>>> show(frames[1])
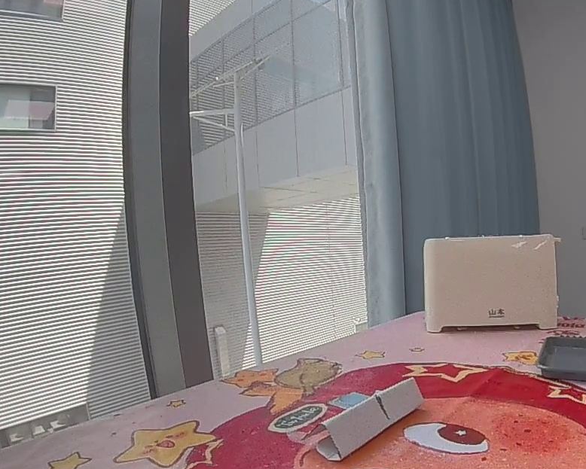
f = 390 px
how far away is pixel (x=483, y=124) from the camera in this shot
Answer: 168.9 cm.
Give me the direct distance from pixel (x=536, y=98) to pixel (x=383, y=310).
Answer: ~227.1 cm
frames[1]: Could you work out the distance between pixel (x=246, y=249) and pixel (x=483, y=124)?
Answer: It's about 131.3 cm.
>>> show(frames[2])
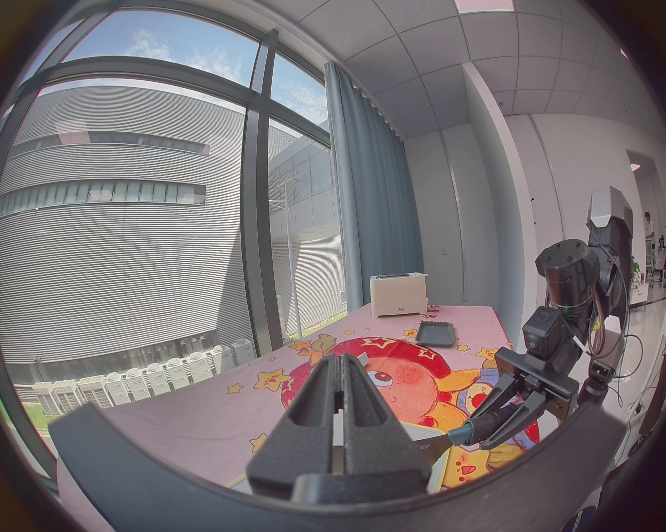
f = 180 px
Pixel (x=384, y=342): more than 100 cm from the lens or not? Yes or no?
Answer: No.
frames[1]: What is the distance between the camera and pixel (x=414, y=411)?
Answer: That's 30.1 cm.
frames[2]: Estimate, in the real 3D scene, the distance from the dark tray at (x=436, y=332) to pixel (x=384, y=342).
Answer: I get 16.1 cm.
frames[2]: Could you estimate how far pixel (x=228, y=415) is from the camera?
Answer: Estimated at 22.3 cm.
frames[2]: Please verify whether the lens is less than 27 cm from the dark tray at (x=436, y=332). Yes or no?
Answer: No.
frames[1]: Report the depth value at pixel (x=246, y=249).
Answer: Close to 99.5 cm.
